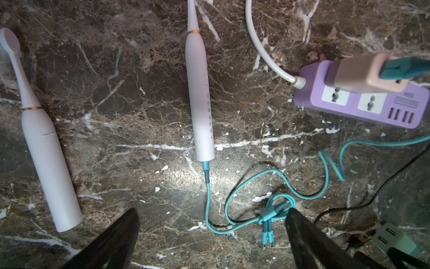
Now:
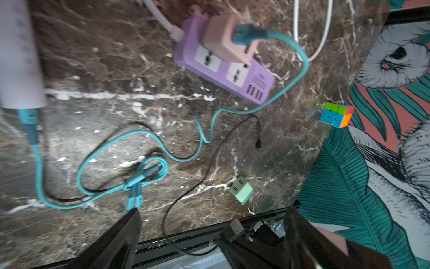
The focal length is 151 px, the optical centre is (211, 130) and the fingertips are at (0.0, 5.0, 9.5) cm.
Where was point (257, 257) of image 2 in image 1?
out of view
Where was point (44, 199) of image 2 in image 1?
[208, 223]
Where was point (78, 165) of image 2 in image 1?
[226, 198]
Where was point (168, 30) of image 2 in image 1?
[291, 82]
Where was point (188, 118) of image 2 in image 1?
[310, 154]
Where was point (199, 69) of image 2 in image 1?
[327, 107]
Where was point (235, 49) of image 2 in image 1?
[384, 84]
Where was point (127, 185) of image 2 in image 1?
[262, 220]
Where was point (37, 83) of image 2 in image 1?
[212, 143]
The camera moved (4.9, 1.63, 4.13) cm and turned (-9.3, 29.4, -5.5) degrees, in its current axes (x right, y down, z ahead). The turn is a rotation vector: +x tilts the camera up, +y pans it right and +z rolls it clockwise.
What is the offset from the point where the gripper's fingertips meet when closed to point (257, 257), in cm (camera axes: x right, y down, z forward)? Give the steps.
In image 1: out of view, so can't triangulate
Depth by eye ≈ 15.0 cm
Right of the camera ≈ 4.6 cm
Down from the camera ≈ 11.8 cm
From the fingertips = (right, down, depth) - fingertips = (4.6, 11.8, 15.0) - (0.0, 5.0, 9.5) = (4.6, 6.8, 5.5) cm
Between the fingers? no
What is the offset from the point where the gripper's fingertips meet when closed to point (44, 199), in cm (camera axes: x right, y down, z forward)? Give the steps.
In image 1: (208, 223)
Lens distortion: small
Corrected for the turn = (208, 223) rotated by (9.3, -29.4, 5.5) degrees = (117, 199)
Disparity in x = 117 - 44 = 73 px
Pixels from centre = 117 - 211 = -94 px
Depth = (focal length × move right - pixels from centre × move ahead) / disparity = (151 × 4.9 - (-94) × 4.13) / 73 = (739.9 - (-388.22)) / 73 = 1128.12 / 73 = 15.5 cm
Right of the camera ≈ -17.2 cm
Down from the camera ≈ 6.7 cm
From the fingertips = (right, down, depth) - fingertips = (-17.2, 6.7, 15.5) - (0.0, 5.0, 9.5) = (-17.2, 1.7, 6.0) cm
Between the fingers? no
